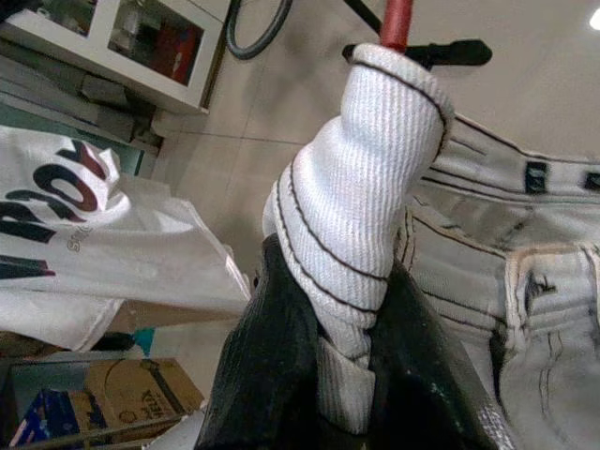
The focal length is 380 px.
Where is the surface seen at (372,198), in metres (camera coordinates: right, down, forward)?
(0.011, -0.004, 0.059)

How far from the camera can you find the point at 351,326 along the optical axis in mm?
61

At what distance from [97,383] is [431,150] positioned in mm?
1243

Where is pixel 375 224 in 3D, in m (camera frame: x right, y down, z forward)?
(0.011, 0.000, 0.060)

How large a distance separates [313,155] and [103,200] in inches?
25.41

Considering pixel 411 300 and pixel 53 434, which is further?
pixel 53 434

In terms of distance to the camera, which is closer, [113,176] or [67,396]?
[113,176]

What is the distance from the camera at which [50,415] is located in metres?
0.940

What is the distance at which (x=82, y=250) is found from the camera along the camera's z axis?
53.0cm

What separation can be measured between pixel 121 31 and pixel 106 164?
29.35 inches

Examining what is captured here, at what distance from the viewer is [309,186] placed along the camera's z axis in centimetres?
6.5

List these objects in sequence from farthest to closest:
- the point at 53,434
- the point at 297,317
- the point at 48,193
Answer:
the point at 53,434
the point at 48,193
the point at 297,317

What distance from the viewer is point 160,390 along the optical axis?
3.578 ft

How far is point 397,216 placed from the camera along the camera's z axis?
0.061 m

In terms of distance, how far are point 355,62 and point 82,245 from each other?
0.575 m

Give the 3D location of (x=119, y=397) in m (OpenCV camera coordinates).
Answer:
(-0.503, 0.477, 1.030)

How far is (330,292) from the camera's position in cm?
6.1

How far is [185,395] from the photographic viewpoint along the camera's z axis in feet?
3.619

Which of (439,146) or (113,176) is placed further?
(113,176)

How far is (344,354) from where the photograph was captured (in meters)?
0.062

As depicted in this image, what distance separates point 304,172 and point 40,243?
553 mm

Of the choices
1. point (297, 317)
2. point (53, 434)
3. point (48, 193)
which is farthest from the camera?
point (53, 434)
